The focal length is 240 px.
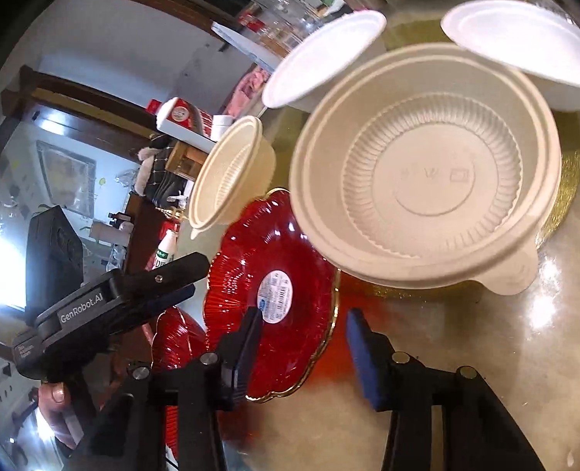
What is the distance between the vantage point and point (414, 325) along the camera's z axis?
5.23 inches

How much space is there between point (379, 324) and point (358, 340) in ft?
0.242

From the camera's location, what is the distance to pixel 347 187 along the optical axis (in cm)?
14.7

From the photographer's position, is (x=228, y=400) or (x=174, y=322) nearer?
(x=228, y=400)

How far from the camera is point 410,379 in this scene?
59 millimetres

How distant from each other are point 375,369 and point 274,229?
139mm

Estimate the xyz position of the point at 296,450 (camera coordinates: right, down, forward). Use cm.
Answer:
(0.3, 20.2, 15.5)

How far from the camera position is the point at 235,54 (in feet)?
3.973

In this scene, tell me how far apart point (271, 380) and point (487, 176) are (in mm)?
182

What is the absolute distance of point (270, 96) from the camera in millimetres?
217

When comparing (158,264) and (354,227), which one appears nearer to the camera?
(354,227)

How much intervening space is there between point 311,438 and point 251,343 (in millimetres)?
148

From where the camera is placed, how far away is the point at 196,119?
1.311ft

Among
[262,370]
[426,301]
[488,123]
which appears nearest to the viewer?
[488,123]

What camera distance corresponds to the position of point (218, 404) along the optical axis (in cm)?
6.3

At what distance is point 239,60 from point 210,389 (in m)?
1.743

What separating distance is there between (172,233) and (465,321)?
60.3cm

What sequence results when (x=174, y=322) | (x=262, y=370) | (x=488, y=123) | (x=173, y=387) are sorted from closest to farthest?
(x=173, y=387), (x=488, y=123), (x=262, y=370), (x=174, y=322)

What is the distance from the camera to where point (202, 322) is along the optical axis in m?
0.338

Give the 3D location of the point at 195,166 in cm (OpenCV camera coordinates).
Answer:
(-19.7, -14.7, 45.5)

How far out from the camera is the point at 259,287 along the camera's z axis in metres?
0.206

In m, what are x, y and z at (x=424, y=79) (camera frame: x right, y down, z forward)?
(0.082, -0.101, 0.108)

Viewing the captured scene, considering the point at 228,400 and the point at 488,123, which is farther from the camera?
the point at 488,123
